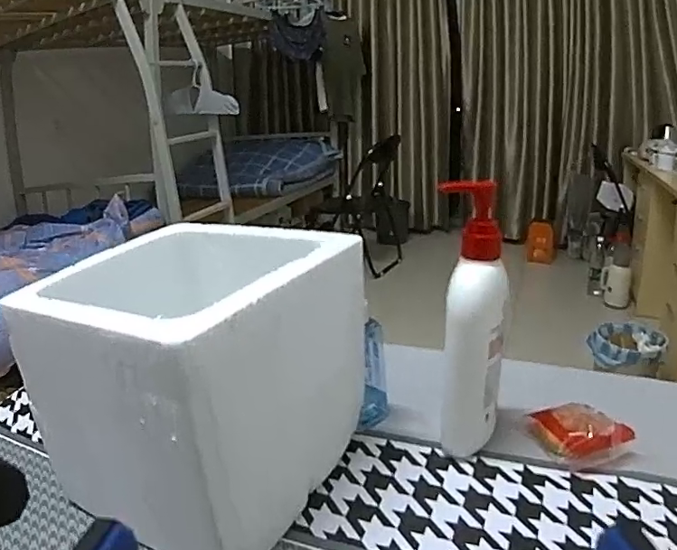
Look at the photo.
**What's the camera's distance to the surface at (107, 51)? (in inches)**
I'd estimate 114.7 in.

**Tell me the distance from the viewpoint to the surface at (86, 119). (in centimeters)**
The camera is 283.2 cm from the surface at (86, 119).

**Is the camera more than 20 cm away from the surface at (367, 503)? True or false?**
true

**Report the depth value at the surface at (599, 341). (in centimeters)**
Looks like 160.7 cm.

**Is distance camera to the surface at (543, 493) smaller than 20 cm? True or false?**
false

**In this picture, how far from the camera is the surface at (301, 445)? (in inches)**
Estimated at 12.8 in.

